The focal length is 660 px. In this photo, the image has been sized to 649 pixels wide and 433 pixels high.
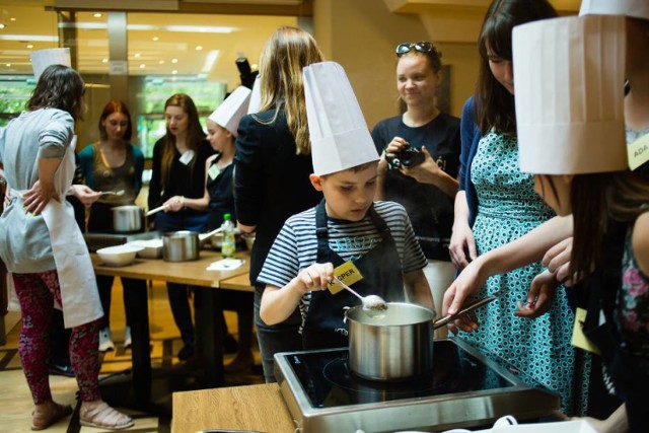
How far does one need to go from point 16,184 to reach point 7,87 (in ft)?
3.27

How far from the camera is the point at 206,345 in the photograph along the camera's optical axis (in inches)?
111

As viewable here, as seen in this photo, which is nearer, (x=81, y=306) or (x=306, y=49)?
(x=306, y=49)

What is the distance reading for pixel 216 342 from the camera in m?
2.82

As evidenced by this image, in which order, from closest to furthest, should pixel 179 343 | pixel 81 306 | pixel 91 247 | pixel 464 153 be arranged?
pixel 464 153, pixel 81 306, pixel 91 247, pixel 179 343

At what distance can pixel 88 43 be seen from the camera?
4145 mm

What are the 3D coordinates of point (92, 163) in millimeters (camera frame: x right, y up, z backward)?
(-1257, 286, -3594)

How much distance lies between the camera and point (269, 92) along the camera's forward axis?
72.2 inches

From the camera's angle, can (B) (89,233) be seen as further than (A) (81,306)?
Yes

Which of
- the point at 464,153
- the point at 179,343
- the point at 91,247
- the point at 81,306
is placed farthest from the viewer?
the point at 179,343

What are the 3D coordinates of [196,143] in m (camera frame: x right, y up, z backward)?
(-0.68, 0.39, -3.50)

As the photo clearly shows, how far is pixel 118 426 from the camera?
2.71 meters

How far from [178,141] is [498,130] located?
7.98 feet

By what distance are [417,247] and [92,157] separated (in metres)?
2.61

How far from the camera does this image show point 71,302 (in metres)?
2.58

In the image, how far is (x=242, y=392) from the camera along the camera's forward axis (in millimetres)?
1147

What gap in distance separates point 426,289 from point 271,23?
3238 mm

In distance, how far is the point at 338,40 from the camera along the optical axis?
12.1 feet

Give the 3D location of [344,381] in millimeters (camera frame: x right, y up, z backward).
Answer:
(30, -251, -1005)

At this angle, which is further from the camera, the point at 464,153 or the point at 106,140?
the point at 106,140

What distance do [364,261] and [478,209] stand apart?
34 cm

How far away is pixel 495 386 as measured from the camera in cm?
96

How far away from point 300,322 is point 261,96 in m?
0.64
